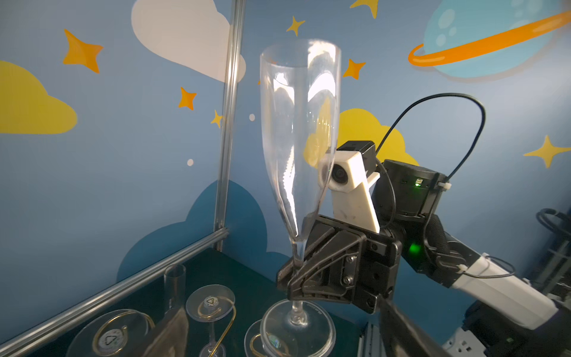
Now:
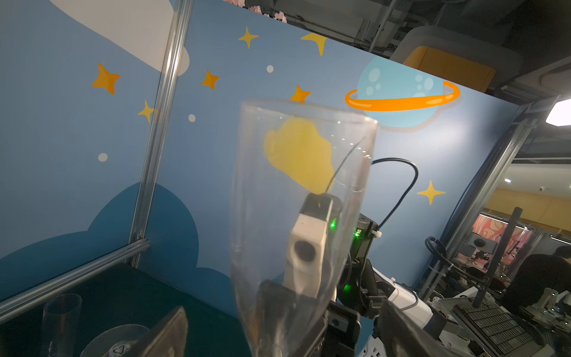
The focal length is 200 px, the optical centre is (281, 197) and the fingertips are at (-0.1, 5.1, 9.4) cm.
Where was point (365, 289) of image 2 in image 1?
[433, 247]
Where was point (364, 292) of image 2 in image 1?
[431, 249]
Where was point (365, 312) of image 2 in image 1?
[434, 271]
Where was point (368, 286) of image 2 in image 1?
[436, 244]
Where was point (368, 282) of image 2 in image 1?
[435, 238]
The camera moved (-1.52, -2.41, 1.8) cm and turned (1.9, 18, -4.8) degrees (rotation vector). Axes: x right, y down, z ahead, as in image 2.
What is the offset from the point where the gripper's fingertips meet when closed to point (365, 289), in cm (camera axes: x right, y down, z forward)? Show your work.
Match in image 1: (433, 247)
Lens distortion: small, but non-square pixels can throw off triangulation
Estimated depth ≈ 26.4 cm
Right of the camera ≈ 11.1 cm
Down from the camera ≈ 11.3 cm
Offset = (right, down, depth) − fingertips = (11.1, 11.3, 26.4) − (-0.1, 5.1, 9.4) = (11.2, 6.2, 17.0) cm
Would closing now pinch that exact spot? no
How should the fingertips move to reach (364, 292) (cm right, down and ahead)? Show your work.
Match in image 1: (431, 249)
Lens distortion: small, but non-square pixels can throw off triangulation
Estimated depth ≈ 26.1 cm
Right of the camera ≈ 10.8 cm
Down from the camera ≈ 11.5 cm
Offset = (right, down, depth) − fingertips = (10.8, 11.5, 26.1) − (-0.1, 5.1, 9.4) = (10.9, 6.4, 16.7) cm
Would closing now pinch that exact spot? no
